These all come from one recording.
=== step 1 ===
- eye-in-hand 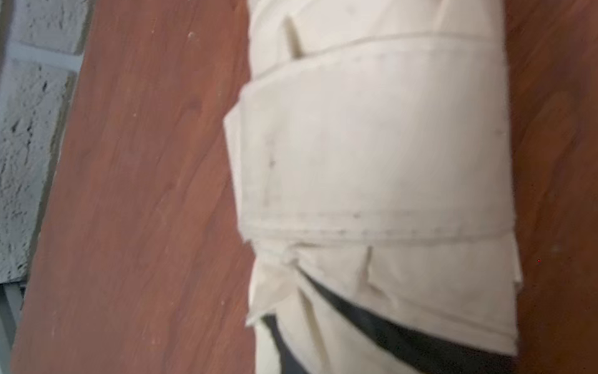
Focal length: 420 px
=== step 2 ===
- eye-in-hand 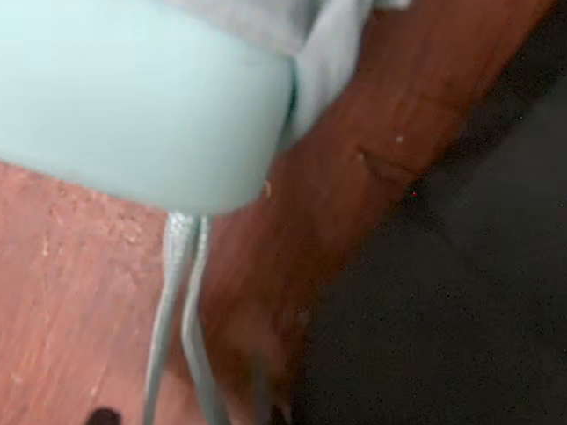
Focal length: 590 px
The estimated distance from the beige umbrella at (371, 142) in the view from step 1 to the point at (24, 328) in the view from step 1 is 14 in.
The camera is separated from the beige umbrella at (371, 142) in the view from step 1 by 3 in.
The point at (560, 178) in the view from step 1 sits 3 in from the camera.
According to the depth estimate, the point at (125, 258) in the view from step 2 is 4 in from the camera.
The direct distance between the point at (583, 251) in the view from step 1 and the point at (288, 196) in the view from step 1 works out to 2 in.
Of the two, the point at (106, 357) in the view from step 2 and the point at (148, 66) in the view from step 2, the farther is the point at (106, 357) in the view from step 2.
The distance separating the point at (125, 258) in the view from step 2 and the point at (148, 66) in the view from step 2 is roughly 2 in.
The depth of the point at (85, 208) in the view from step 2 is 4 in.
